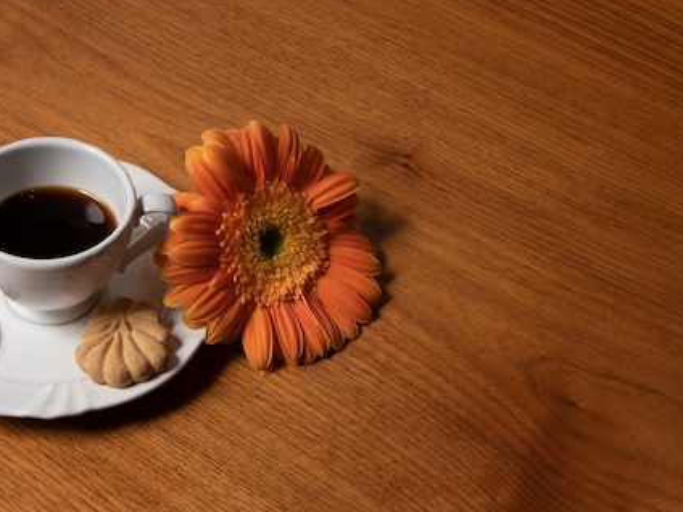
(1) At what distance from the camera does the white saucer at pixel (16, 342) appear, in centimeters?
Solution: 72.5
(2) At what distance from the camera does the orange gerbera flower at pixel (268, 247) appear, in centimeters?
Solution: 74.9
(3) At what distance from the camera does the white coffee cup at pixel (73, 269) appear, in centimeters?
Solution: 68.9
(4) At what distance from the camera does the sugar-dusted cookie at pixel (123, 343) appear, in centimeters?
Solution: 71.2
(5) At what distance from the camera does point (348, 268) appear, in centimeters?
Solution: 76.0
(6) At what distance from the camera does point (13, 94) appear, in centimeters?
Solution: 83.4
